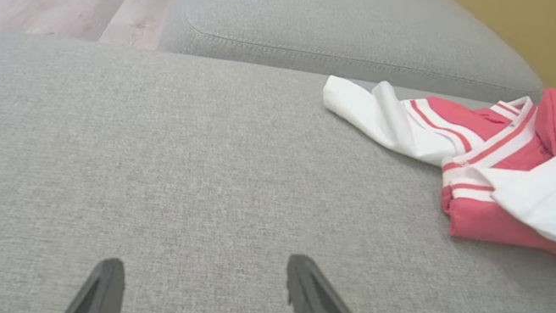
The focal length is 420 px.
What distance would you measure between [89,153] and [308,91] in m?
0.191

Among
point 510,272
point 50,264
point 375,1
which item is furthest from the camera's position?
point 375,1

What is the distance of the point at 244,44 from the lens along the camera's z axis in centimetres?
55.6

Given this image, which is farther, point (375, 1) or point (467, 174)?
point (375, 1)

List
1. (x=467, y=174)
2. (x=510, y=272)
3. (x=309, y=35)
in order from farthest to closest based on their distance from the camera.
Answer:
1. (x=309, y=35)
2. (x=467, y=174)
3. (x=510, y=272)

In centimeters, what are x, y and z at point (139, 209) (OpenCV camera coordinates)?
(-6.7, 2.5, 19.3)

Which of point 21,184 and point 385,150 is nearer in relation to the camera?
point 21,184

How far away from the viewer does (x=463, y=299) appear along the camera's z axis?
19.5 centimetres

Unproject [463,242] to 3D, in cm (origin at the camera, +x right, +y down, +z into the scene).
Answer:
(9.5, 4.5, 22.8)

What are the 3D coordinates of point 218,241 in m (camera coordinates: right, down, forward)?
(-0.027, 0.039, 0.187)

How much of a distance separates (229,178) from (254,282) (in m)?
0.070

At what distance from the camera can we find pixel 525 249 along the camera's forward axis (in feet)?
0.767

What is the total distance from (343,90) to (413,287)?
0.162 metres

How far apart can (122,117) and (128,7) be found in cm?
150.1

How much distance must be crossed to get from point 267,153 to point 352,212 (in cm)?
6.2

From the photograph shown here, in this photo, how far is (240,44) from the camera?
0.555 m

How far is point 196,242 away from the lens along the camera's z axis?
184 millimetres

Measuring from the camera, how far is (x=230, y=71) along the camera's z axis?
14.33 inches

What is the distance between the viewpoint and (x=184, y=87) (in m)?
0.315

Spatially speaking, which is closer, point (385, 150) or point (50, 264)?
point (50, 264)

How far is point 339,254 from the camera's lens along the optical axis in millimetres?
199

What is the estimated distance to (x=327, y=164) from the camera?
259mm

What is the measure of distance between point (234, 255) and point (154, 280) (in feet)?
0.126
